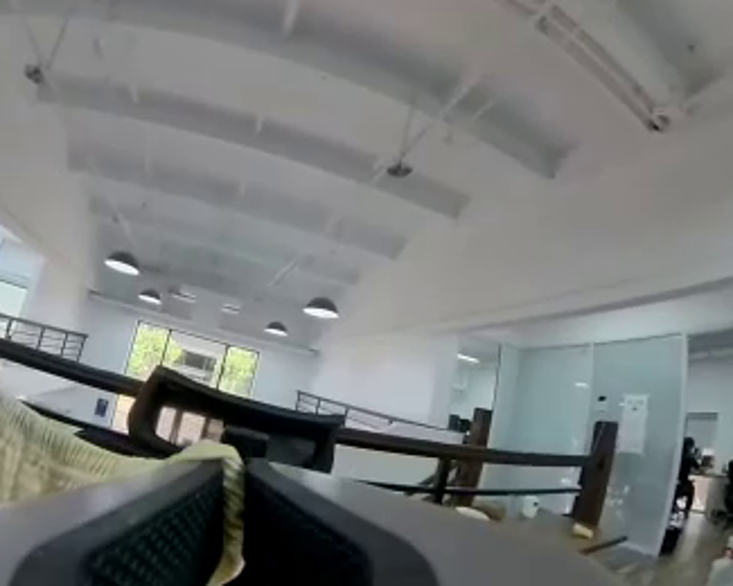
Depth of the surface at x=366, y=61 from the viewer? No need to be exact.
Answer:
9 ft
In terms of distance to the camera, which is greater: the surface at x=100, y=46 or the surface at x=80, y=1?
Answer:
the surface at x=100, y=46
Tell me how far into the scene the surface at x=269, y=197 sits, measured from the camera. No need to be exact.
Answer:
17 ft
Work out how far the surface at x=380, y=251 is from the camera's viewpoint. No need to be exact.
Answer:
19 ft
